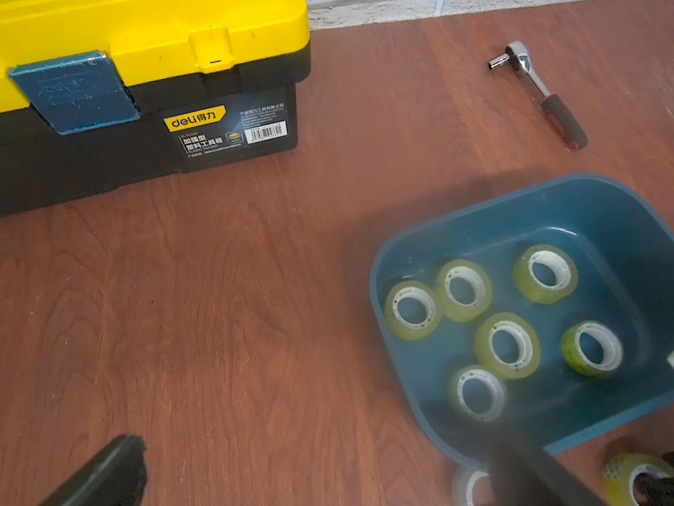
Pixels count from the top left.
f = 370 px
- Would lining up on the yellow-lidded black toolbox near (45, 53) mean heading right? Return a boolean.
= false
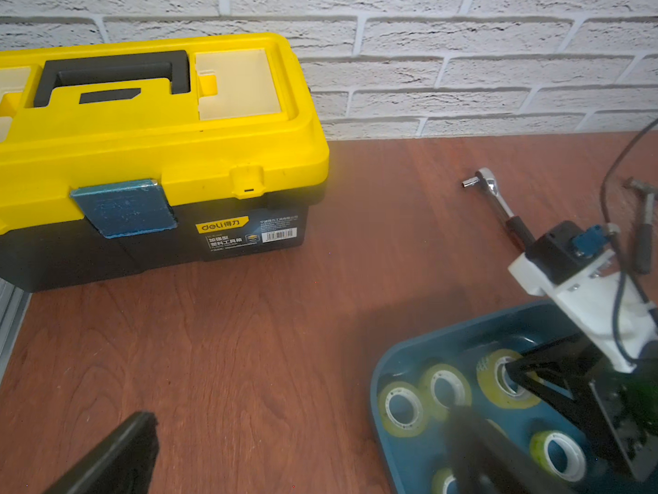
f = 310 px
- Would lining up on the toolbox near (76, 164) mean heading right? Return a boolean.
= false
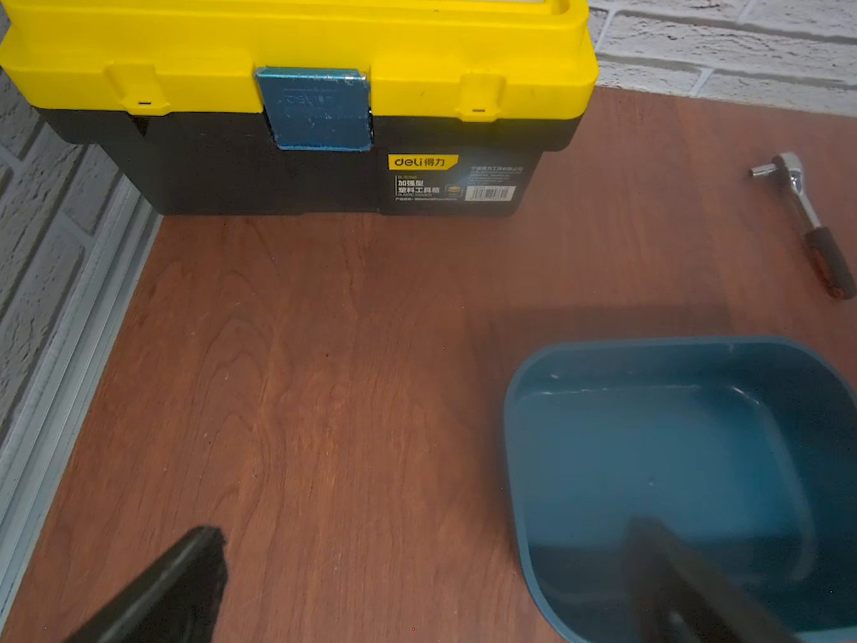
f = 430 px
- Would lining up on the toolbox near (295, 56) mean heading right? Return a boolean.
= false
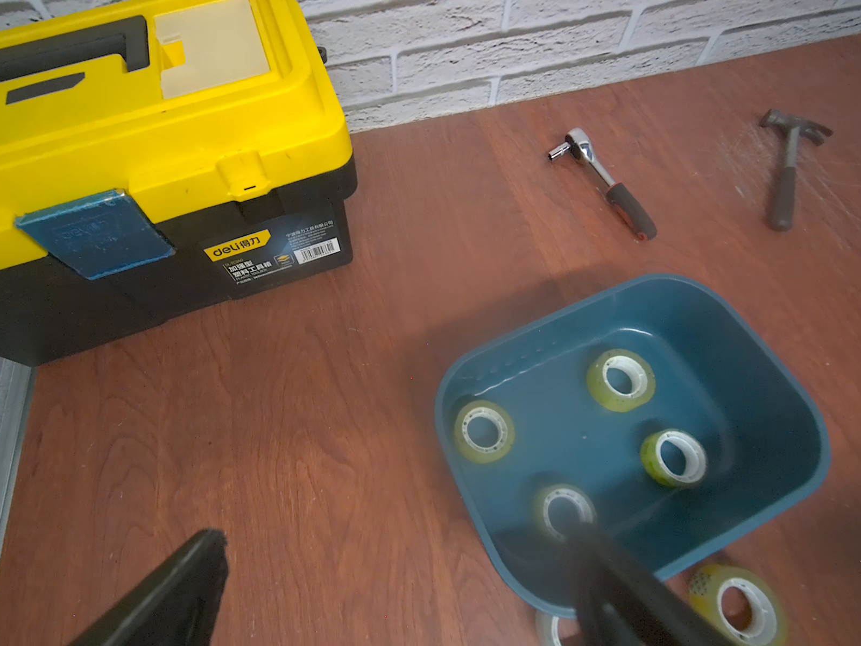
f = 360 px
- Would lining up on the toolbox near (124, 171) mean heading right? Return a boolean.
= false
